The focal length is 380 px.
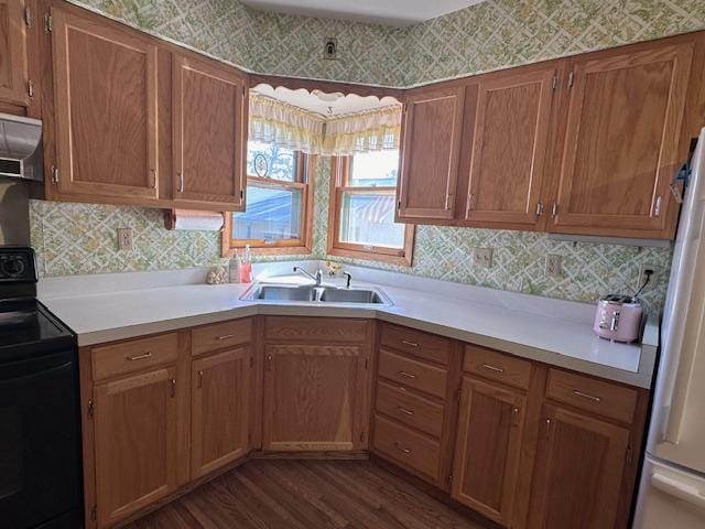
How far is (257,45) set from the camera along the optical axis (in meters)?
2.12

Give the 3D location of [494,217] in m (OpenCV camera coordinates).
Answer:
(0.73, -0.24, 1.94)

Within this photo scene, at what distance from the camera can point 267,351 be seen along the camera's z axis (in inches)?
81.1

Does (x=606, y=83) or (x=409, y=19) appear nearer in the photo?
(x=606, y=83)

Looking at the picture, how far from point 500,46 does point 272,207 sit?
72.8 inches

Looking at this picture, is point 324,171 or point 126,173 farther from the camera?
point 324,171

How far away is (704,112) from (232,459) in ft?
8.51

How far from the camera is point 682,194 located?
1407 mm

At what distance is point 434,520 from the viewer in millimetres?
1801

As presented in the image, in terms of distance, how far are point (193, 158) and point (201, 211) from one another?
0.33 metres

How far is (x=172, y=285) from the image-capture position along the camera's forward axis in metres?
2.28

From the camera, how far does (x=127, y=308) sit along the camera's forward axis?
1750 millimetres

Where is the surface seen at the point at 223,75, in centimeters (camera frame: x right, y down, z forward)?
(-70, -102, 204)

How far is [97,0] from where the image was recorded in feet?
5.13

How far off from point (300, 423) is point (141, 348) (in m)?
0.98

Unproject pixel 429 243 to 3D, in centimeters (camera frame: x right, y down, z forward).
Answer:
(52, -15, 257)

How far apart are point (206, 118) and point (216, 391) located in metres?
1.42

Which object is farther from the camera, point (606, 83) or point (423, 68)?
point (423, 68)

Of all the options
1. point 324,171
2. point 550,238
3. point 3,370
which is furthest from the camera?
point 324,171

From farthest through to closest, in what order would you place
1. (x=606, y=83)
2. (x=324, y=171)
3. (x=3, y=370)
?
(x=324, y=171)
(x=606, y=83)
(x=3, y=370)

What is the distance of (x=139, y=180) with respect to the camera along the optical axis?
1808 millimetres

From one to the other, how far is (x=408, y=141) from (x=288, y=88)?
766 millimetres

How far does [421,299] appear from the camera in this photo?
7.70ft
